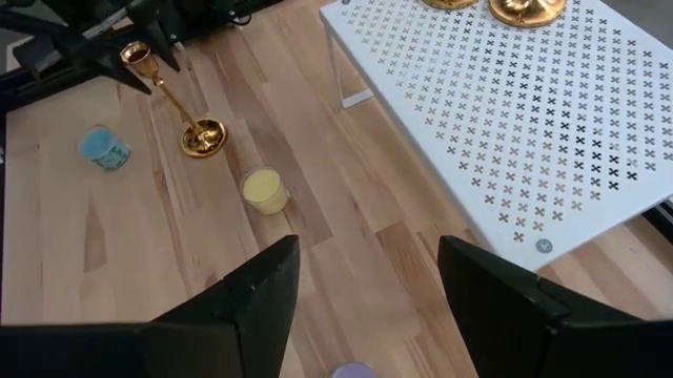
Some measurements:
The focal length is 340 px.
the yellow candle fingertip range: 306mm
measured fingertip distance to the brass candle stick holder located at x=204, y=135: 439mm
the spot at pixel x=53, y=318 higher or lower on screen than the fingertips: lower
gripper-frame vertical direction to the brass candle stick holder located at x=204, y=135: down
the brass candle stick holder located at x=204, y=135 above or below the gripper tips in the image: above
